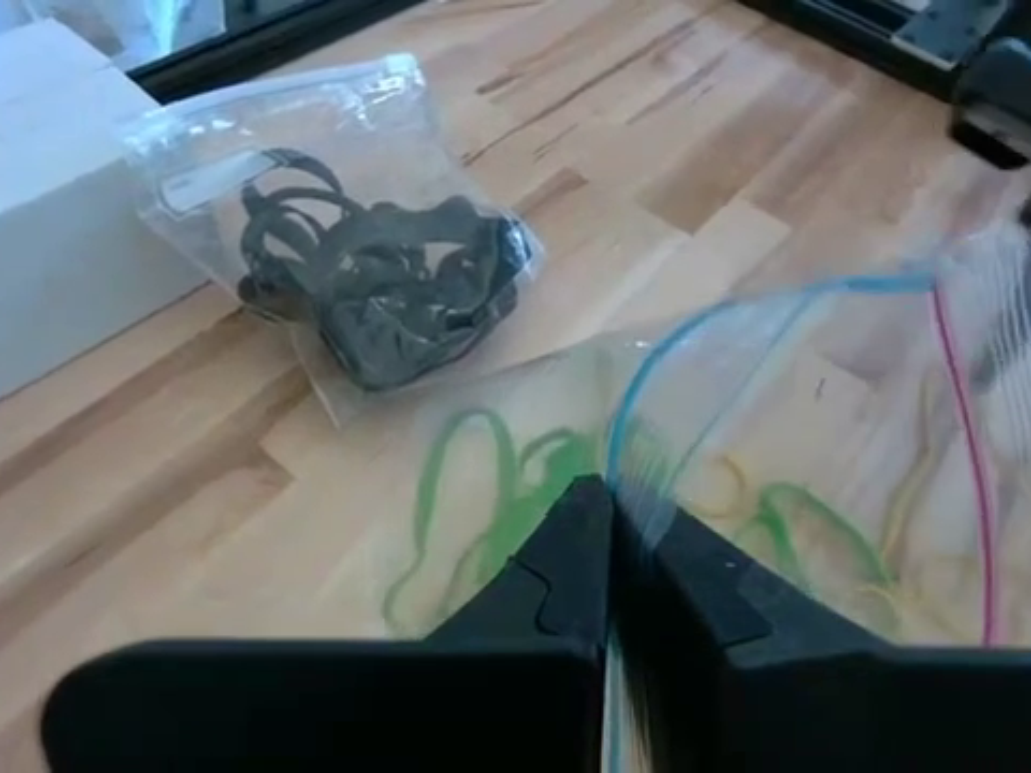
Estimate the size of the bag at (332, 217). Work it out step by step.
Physical size ≈ 14.9 cm
Endpoints: (243, 85), (435, 369)
Size in the image = √((435 - 243)² + (369 - 85)²) = 343 px
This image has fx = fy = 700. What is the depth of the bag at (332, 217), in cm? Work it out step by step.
Distance = focal length · physical size / size in the image = 700 · 14.9 / 343 = 30.4 cm
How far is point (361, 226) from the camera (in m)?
0.289
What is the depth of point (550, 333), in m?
0.340
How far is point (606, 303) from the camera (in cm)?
35.7
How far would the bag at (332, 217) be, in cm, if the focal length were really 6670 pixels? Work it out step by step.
Distance = focal length · physical size / size in the image = 6670 · 14.9 / 343 = 289.7 cm
